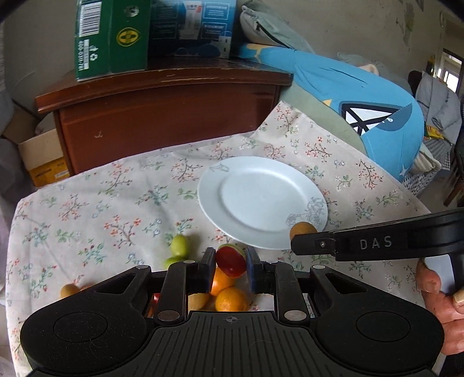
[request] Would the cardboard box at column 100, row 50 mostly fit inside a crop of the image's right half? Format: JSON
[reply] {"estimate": "no"}
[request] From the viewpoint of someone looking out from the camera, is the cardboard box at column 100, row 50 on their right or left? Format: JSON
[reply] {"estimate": "left"}
